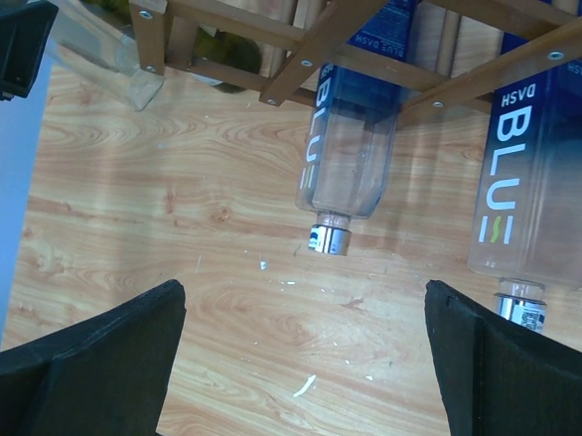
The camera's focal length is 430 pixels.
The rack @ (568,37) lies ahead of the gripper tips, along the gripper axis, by 12.7 cm.
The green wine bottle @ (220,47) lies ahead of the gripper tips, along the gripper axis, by 35.9 cm.
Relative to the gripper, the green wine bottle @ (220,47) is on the left.
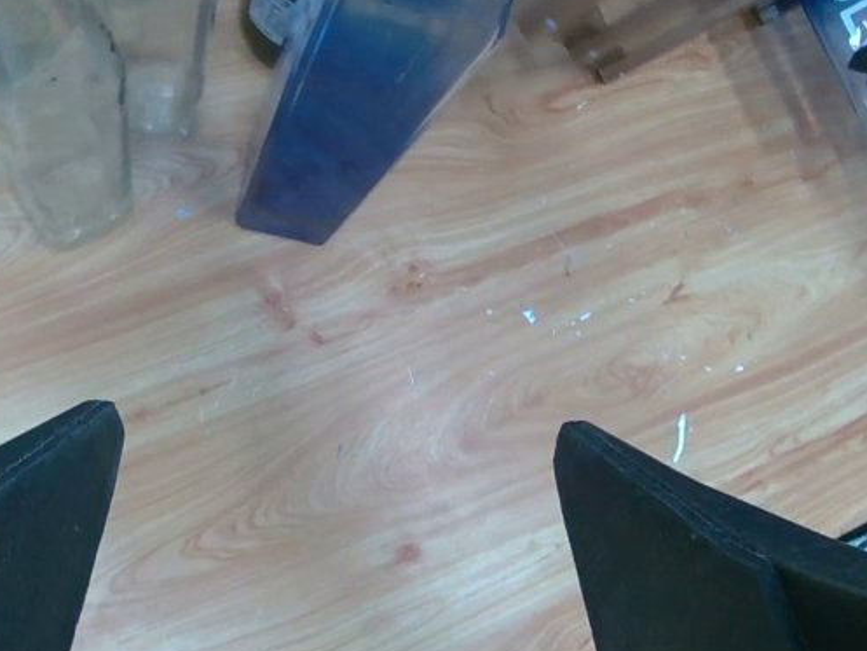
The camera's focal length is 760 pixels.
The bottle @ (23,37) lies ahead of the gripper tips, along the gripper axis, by 13.8 cm.
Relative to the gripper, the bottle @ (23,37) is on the left.
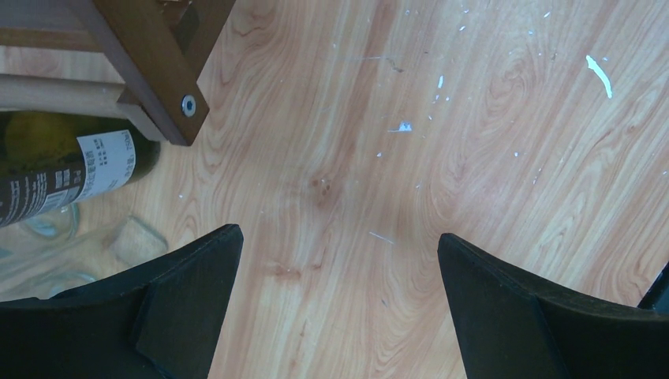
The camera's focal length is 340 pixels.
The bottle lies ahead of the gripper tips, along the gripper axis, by 7.1 cm.
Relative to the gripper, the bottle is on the left.
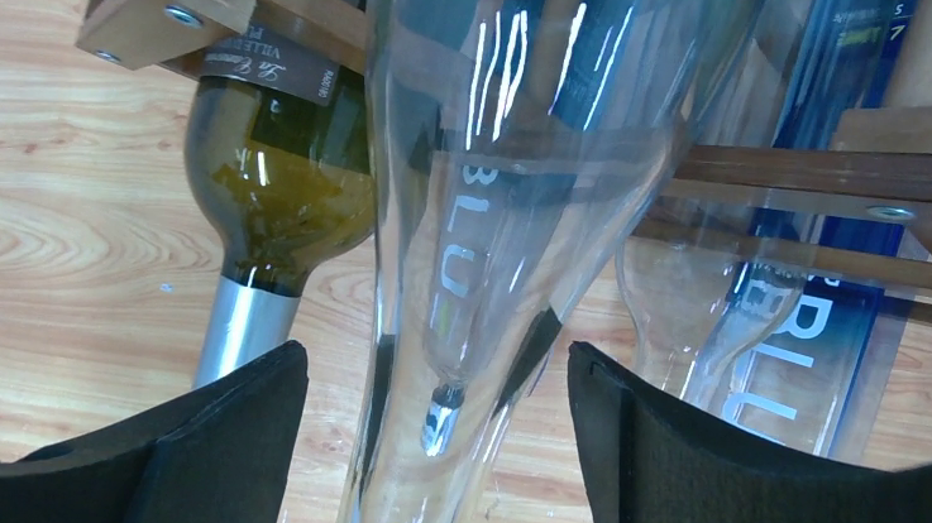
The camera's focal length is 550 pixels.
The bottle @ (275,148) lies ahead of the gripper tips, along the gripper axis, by 5.9 cm.
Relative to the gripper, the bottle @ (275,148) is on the left.
